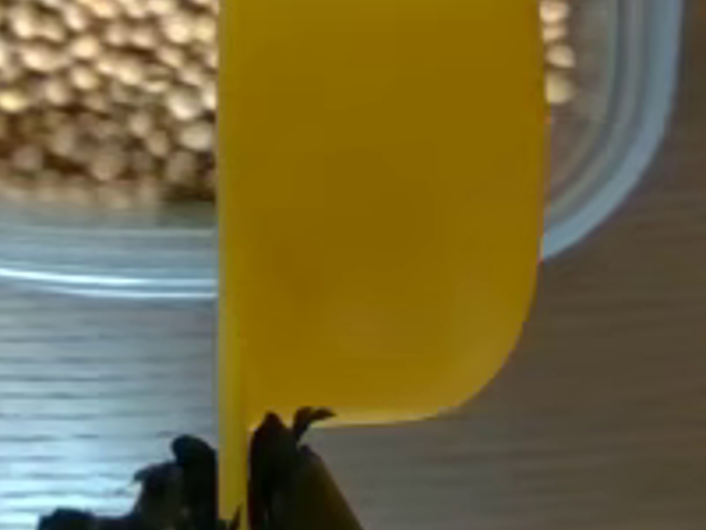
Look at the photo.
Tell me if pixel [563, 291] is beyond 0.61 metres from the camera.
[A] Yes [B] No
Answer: B
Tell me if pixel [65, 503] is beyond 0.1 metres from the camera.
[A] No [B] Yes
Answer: B
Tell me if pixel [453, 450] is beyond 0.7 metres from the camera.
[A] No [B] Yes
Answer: A
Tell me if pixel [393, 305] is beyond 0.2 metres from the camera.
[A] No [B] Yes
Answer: A
